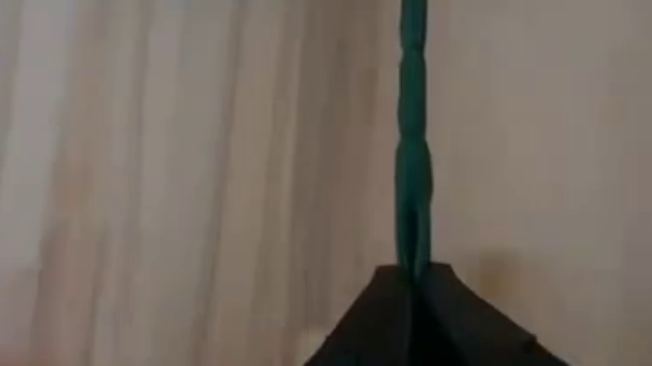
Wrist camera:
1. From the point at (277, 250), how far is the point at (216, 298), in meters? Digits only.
0.025
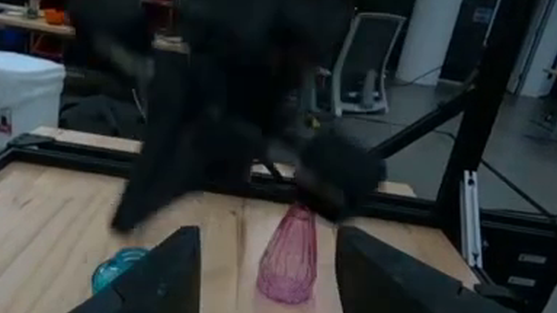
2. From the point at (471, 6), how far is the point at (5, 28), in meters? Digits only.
4.693
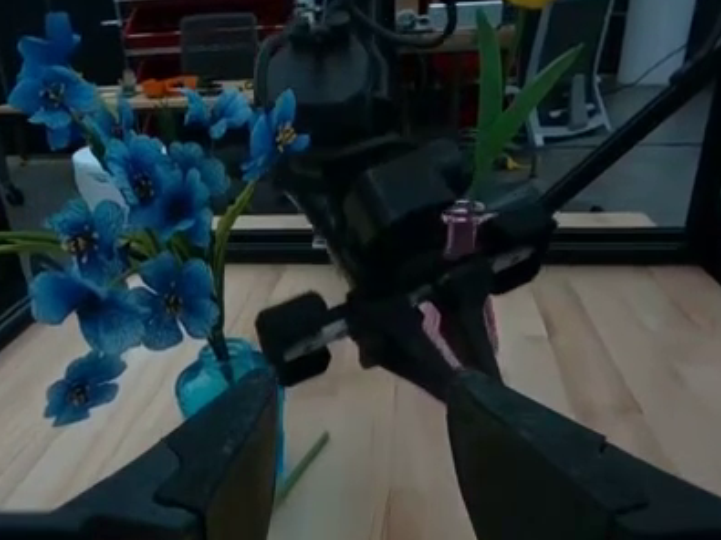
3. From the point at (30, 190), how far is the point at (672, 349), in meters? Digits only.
4.115
